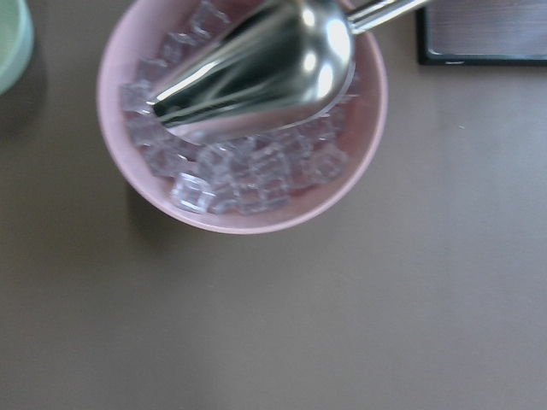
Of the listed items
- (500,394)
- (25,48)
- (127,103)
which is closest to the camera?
(127,103)

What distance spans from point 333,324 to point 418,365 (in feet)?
0.289

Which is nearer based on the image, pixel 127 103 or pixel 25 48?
pixel 127 103

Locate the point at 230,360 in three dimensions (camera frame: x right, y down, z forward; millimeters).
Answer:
(-39, 139, 349)

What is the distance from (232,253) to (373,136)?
0.158 meters

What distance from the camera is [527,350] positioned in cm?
37.5

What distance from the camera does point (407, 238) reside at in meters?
0.372

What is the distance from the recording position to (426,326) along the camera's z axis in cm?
36.8

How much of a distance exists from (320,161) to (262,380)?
19.9cm

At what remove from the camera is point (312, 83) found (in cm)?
20.2

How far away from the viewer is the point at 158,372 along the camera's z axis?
34.2cm

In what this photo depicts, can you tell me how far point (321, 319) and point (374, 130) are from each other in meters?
0.174

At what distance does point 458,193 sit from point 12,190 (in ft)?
1.334

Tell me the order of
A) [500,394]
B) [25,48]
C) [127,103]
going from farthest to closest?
[500,394] > [25,48] > [127,103]

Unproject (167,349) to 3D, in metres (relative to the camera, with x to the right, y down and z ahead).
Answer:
(-0.094, 0.127, 0.345)

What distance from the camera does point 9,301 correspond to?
0.336m

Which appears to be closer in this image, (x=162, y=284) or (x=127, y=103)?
(x=127, y=103)

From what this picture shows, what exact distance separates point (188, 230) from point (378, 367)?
0.213 meters

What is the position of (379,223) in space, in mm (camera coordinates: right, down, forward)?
(99, 18, 371)

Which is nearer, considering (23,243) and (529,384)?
(23,243)

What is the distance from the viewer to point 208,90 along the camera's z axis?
0.204 m

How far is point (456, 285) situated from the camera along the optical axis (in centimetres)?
37.3

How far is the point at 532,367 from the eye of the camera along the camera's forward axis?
0.374 metres
